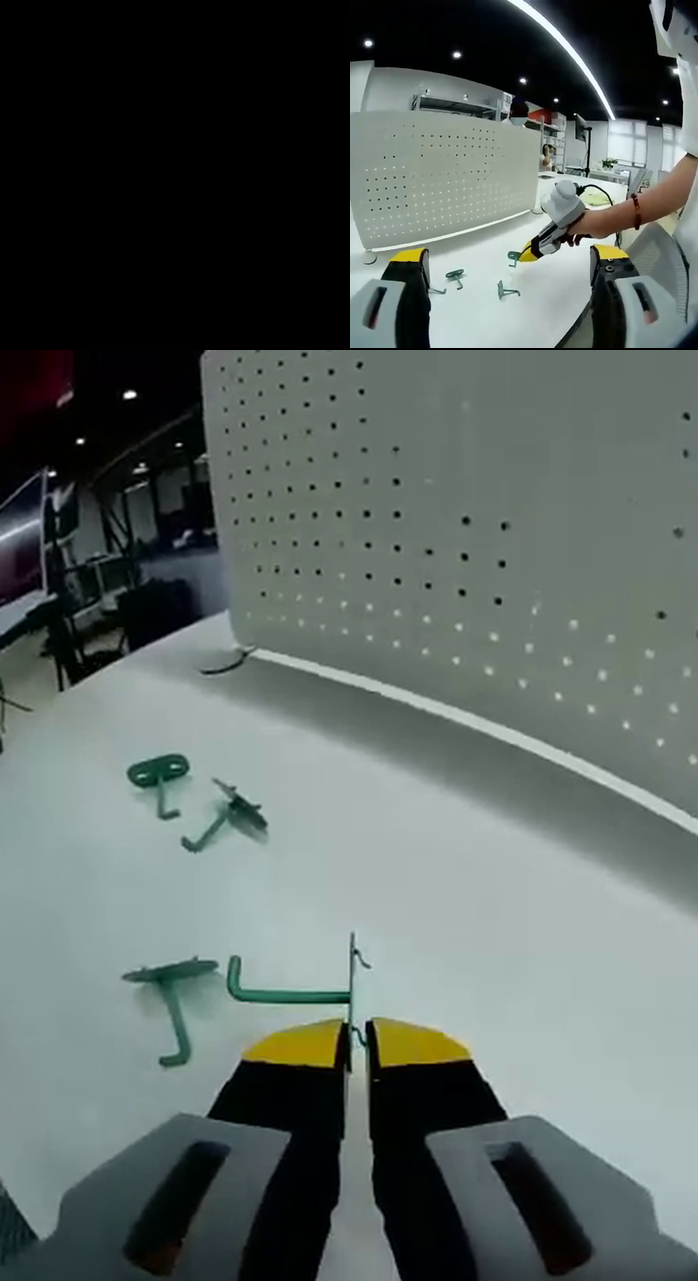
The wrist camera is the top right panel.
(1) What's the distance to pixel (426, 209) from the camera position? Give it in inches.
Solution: 13.7 in
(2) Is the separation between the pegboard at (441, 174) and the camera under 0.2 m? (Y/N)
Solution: N
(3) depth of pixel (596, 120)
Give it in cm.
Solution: 539.4 cm
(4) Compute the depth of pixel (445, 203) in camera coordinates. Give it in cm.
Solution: 39.1 cm
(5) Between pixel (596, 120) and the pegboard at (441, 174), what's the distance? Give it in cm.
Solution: 631.1 cm
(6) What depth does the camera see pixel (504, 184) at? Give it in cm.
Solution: 56.0 cm
